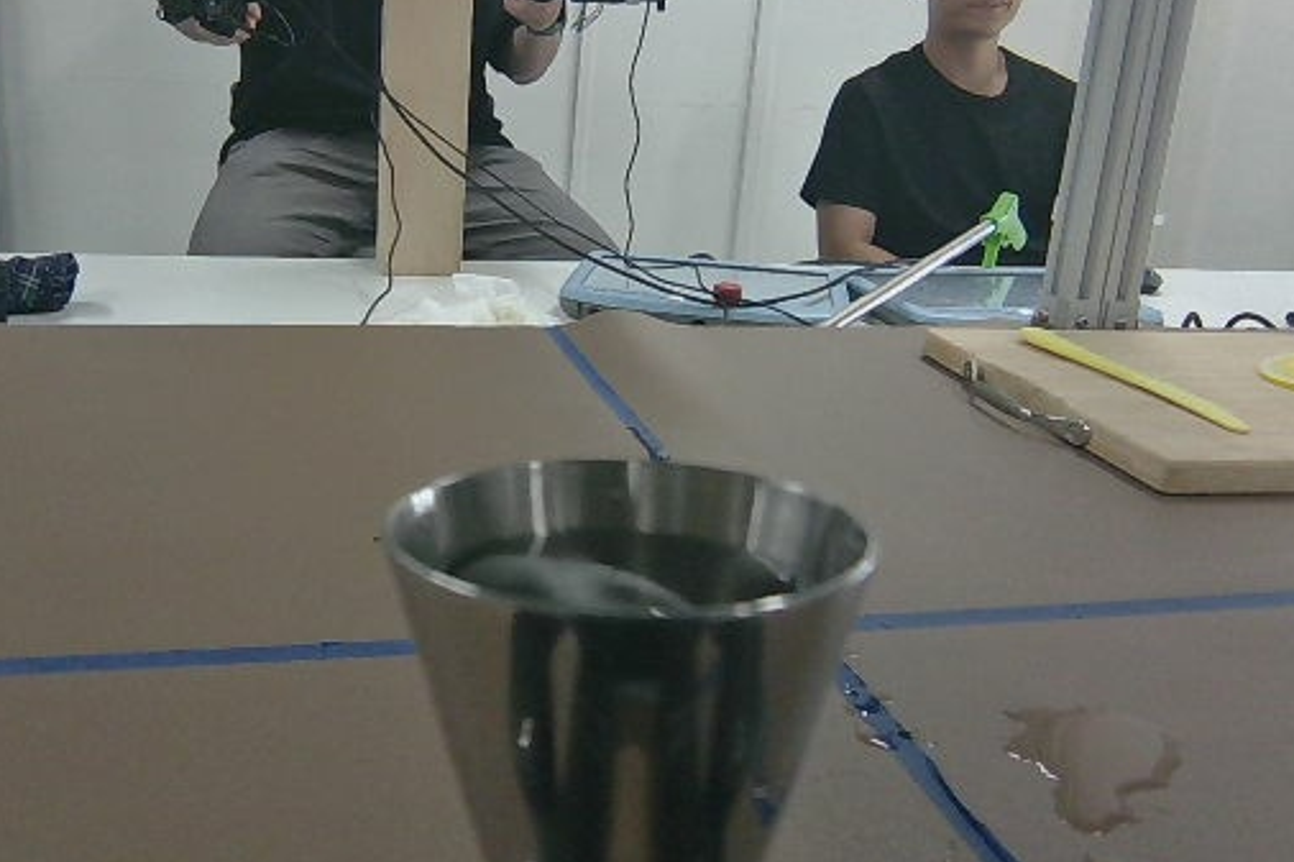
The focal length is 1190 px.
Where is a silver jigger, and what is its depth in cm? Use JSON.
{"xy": [632, 625], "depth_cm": 12.0}
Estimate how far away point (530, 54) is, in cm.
177.0
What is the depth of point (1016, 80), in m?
1.995
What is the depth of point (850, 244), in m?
1.971
